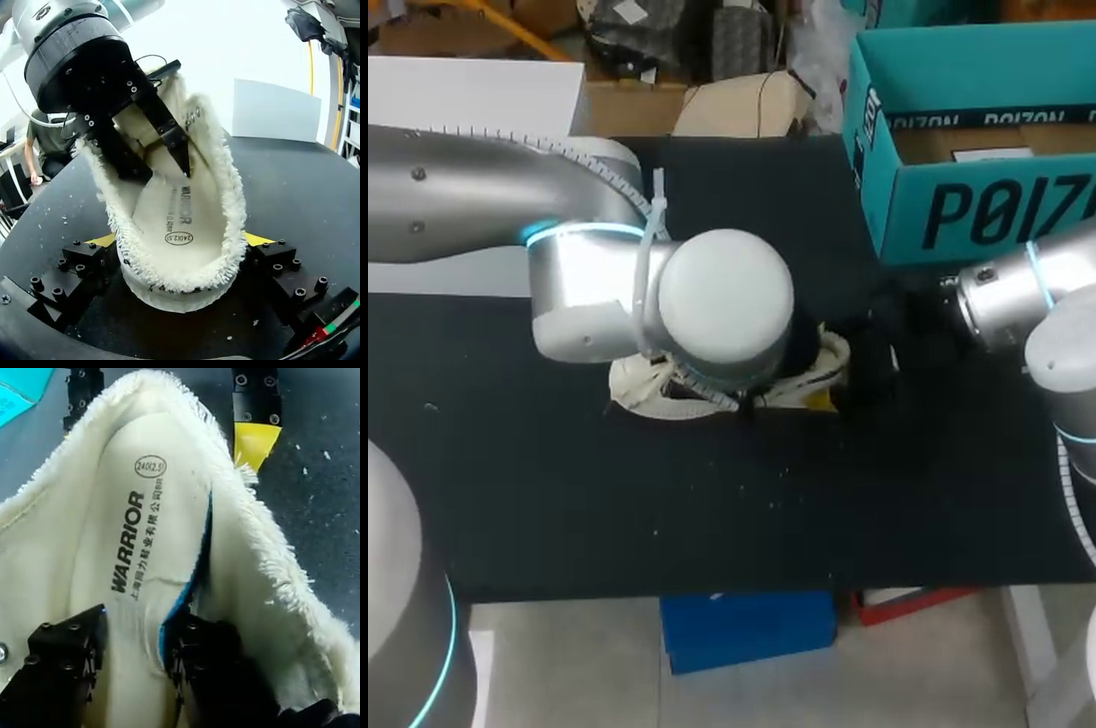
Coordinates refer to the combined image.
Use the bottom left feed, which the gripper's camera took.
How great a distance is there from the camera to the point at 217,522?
87 mm

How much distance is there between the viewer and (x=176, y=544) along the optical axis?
9.7 cm

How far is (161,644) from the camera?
0.096 metres

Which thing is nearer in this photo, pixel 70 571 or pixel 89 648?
pixel 89 648

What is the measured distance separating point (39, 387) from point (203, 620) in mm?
290

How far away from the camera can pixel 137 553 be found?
10.0cm

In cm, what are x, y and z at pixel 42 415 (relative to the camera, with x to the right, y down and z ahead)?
(-14.3, -14.6, 16.8)

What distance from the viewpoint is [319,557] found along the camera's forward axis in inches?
3.81

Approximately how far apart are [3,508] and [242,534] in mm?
83

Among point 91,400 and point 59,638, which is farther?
point 91,400

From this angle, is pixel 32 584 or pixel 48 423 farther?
pixel 48 423

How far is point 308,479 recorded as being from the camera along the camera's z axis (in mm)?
99

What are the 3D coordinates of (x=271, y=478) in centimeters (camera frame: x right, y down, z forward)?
(5.1, -3.5, 10.5)

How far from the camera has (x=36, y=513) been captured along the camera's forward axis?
67mm

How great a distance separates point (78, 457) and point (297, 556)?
114 mm

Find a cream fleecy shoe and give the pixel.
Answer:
[290, 577]

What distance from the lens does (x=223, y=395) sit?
11.3 centimetres

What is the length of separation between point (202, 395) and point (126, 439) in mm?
65
